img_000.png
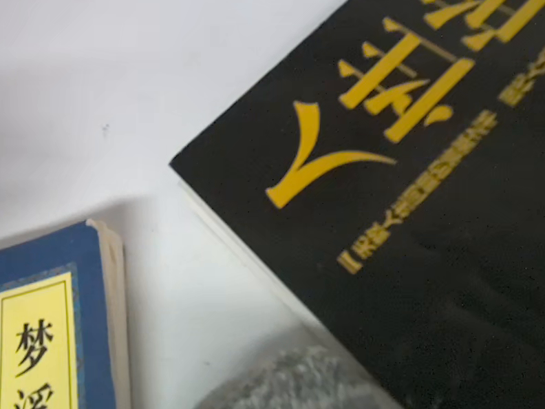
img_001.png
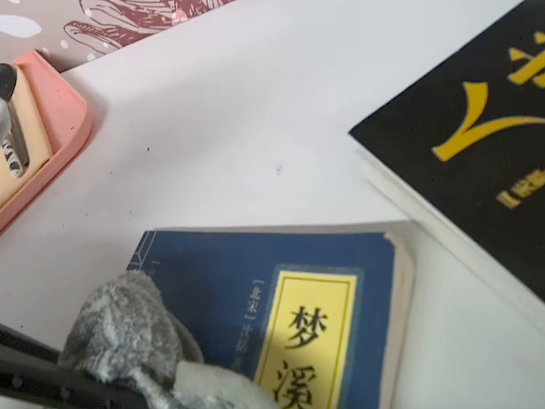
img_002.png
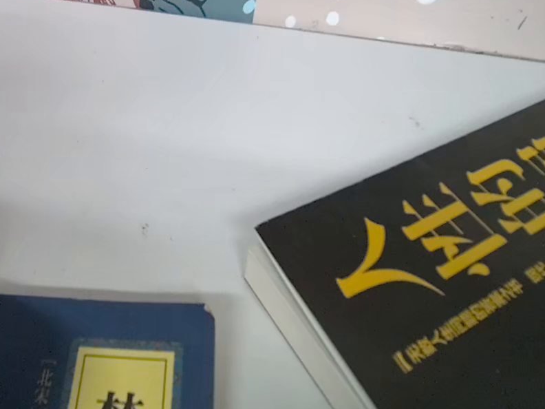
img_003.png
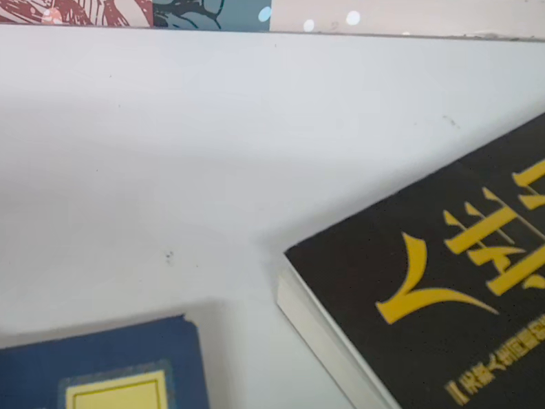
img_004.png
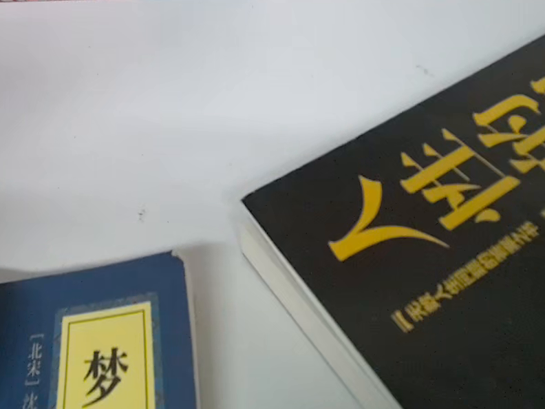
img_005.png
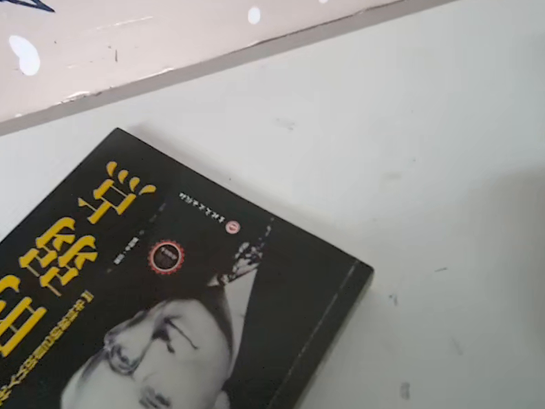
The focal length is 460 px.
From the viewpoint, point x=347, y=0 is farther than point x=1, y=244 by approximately 0.155 metres.
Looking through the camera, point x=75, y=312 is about 0.204 metres away.
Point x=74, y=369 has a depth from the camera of 0.188 metres.
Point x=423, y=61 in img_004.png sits 0.253 metres from the camera.
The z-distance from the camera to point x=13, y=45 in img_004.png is 0.250 metres.
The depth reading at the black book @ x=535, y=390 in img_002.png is 0.133 metres.
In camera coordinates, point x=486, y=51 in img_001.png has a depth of 0.187 metres.
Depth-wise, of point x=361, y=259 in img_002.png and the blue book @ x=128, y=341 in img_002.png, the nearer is the blue book @ x=128, y=341 in img_002.png.
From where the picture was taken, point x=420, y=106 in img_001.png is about 0.180 metres away.
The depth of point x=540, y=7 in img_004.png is 0.291 metres.
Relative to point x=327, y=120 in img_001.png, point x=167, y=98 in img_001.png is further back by 0.074 metres.
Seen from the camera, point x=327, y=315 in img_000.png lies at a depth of 0.124 metres.
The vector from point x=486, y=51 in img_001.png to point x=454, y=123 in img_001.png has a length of 0.033 metres.
